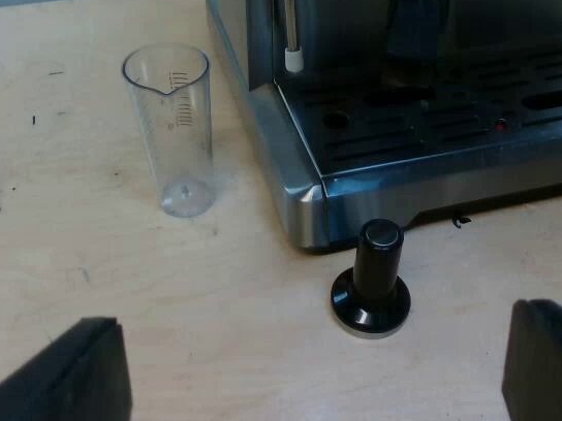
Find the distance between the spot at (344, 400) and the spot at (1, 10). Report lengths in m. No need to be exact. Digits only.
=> 0.54
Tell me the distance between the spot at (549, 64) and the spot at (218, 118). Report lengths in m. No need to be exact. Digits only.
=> 0.27
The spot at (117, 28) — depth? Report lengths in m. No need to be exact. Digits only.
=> 0.63
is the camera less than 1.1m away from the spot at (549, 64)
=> Yes
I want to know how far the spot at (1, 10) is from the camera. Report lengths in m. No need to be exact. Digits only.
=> 0.65
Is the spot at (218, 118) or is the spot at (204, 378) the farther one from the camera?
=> spot at (218, 118)
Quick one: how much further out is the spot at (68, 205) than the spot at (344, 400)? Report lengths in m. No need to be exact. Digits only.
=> 0.11
